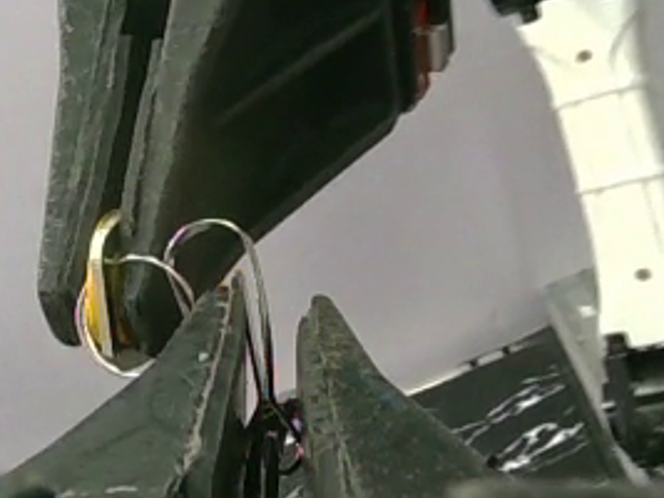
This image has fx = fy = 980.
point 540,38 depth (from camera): 52 centimeters
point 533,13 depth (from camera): 52 centimeters
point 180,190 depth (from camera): 14 centimeters
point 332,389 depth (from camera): 11 centimeters
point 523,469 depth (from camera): 70 centimeters
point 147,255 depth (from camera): 14 centimeters
